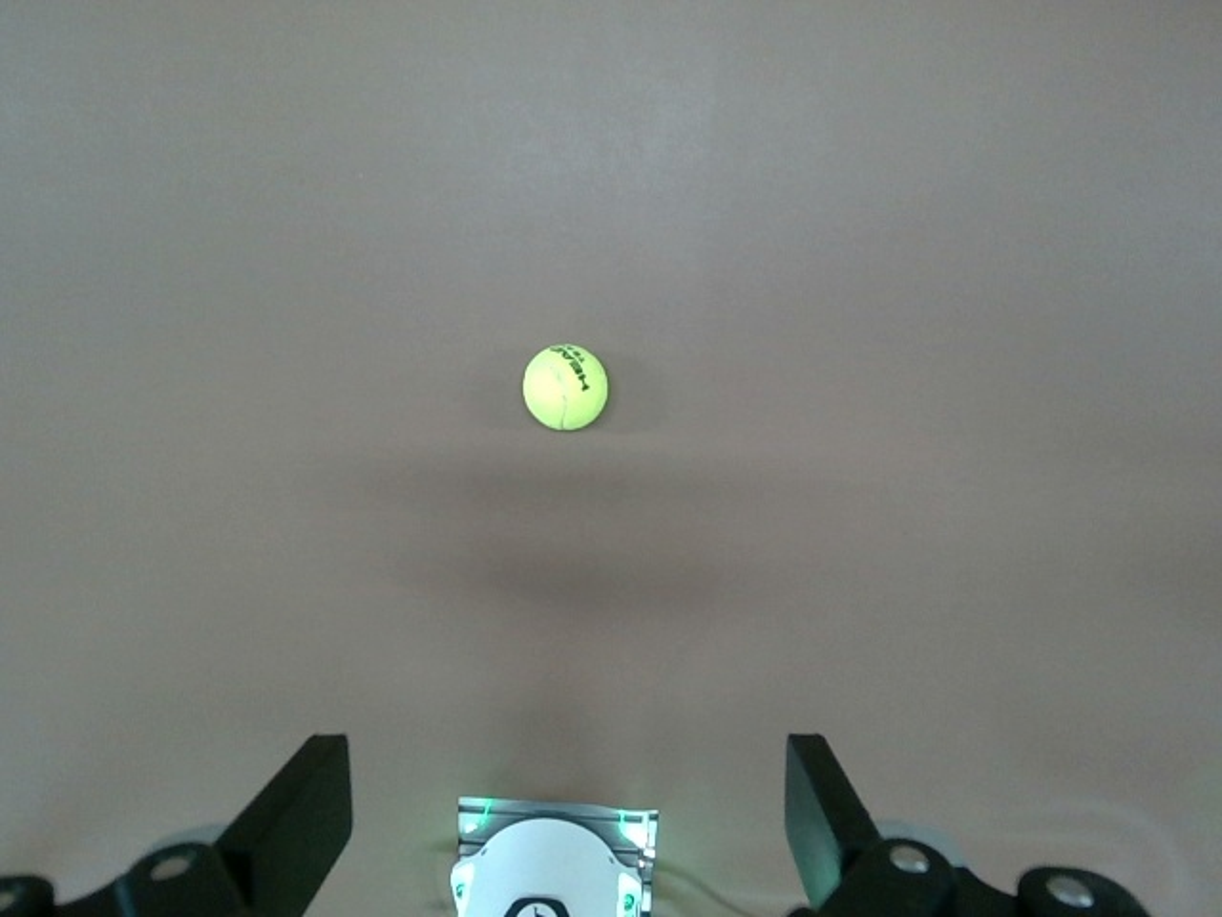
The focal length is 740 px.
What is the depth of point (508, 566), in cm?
65.4
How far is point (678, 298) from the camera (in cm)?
59.4
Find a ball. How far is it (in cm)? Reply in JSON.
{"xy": [566, 377], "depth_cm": 55.8}
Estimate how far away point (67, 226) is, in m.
0.58
